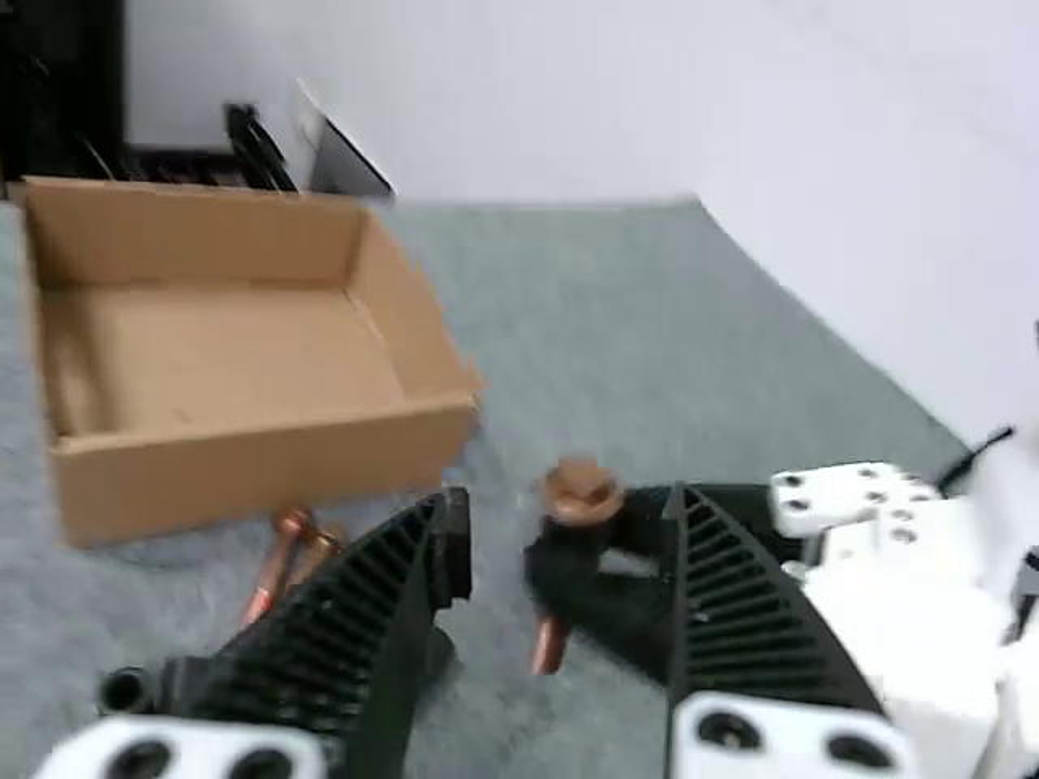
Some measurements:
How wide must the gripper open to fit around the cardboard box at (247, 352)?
About 22.1 cm
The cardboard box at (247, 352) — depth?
About 45.3 cm
